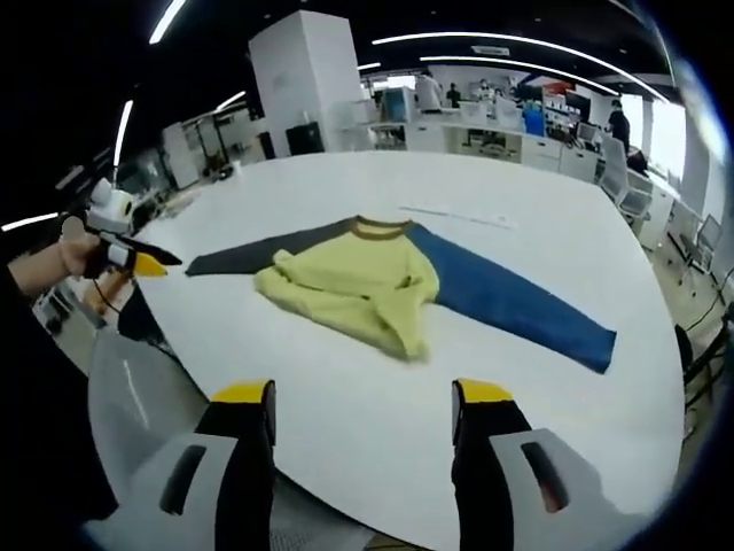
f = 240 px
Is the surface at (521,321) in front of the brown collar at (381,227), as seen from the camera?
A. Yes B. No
A.
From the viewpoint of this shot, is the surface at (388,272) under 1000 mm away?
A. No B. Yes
B.
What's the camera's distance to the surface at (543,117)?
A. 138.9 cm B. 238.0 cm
A.
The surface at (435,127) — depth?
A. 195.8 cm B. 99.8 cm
A.
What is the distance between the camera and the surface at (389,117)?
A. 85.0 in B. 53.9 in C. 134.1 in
A.
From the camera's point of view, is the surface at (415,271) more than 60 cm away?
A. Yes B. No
B.
